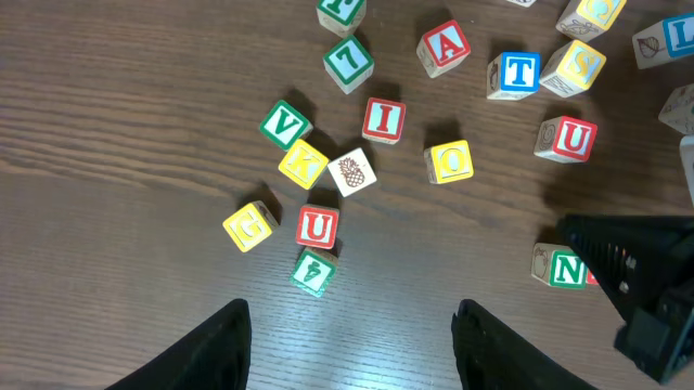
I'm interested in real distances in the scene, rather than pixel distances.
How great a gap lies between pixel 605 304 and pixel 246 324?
0.343 metres

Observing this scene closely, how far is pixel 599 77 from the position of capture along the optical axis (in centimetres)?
30.2

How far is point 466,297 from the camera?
31.3cm

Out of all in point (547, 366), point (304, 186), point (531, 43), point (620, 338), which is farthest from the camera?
point (531, 43)

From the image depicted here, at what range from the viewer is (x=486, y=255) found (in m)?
0.311

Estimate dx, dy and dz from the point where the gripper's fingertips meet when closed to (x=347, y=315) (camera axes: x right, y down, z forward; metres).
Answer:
(-0.001, 0.074, 0.220)

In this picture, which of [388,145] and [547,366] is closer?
[547,366]

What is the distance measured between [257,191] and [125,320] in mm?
171

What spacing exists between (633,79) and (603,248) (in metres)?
0.165

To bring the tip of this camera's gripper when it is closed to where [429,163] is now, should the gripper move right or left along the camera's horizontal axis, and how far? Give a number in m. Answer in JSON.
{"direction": "right", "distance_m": 0.067}

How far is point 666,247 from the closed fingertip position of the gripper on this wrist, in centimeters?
20.4

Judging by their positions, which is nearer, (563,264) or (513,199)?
(563,264)

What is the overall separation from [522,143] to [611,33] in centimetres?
12.1

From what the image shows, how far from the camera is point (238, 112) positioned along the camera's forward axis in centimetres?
30.7

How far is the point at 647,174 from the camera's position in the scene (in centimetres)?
30.5

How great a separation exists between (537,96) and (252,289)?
0.302 m

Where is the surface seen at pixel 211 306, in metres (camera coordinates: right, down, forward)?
(-0.124, 0.100, 0.317)

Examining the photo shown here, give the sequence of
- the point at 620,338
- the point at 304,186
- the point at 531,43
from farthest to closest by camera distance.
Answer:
the point at 531,43 > the point at 304,186 > the point at 620,338

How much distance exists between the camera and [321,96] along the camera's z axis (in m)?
0.305

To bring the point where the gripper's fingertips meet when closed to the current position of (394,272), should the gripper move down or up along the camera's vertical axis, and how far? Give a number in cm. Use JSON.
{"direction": "down", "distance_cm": 3.5}

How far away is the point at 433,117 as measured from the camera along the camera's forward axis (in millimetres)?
305

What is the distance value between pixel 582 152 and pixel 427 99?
13.0cm

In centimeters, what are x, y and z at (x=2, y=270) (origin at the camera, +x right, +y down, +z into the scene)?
(-31.5, 6.8, 31.8)

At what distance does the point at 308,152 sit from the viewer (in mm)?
278

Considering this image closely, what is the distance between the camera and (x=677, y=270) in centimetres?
18.9

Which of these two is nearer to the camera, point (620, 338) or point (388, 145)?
point (620, 338)

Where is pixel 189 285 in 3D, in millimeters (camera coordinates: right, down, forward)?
(-144, 81, 316)
